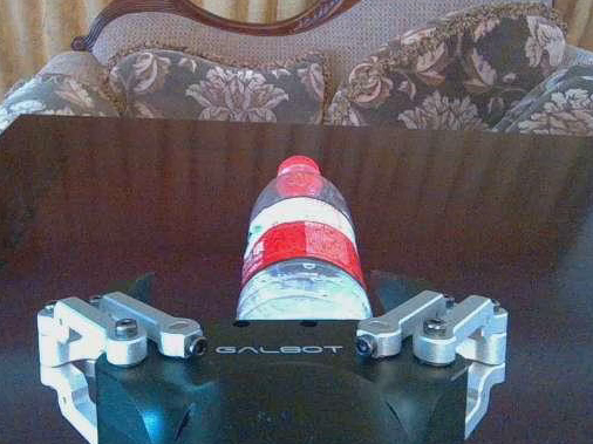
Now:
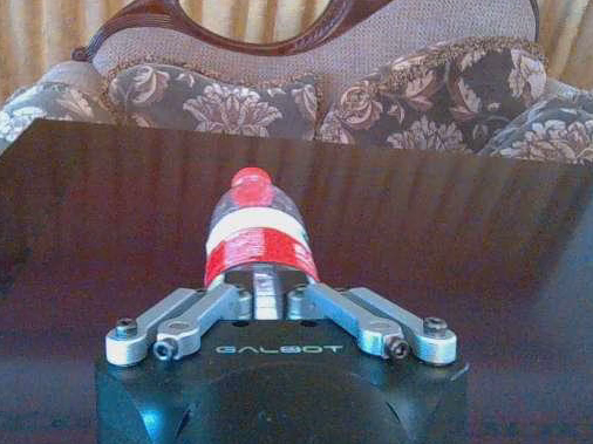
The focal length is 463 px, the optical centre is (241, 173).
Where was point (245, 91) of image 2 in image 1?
[249, 74]
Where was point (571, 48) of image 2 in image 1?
[590, 12]
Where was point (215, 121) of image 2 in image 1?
[219, 106]
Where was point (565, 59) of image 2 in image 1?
[584, 23]
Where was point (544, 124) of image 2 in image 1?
[564, 94]
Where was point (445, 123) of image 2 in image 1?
[459, 97]
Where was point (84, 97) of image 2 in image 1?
[84, 88]
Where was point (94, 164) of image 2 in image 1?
[81, 161]
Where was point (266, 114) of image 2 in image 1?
[272, 96]
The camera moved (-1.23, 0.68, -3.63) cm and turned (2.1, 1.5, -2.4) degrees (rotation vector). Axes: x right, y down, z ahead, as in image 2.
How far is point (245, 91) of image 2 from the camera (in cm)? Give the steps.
Match in image 1: (249, 74)
Lens distortion: small
Without the rotation = (249, 74) rotated by (-2.1, -1.5, 2.4) degrees = (241, 92)
Parallax in x = 241 - 245 = -4 px, too small to triangulate
Depth ≈ 150.6 cm
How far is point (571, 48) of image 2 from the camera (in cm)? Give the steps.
Match in image 1: (590, 12)
Lens distortion: small
Without the rotation = (590, 12) rotated by (-2.1, -1.5, 2.4) degrees = (573, 48)
Parallax in x = 573 - 571 = 2 px, too small to triangulate
Depth ≈ 231.8 cm
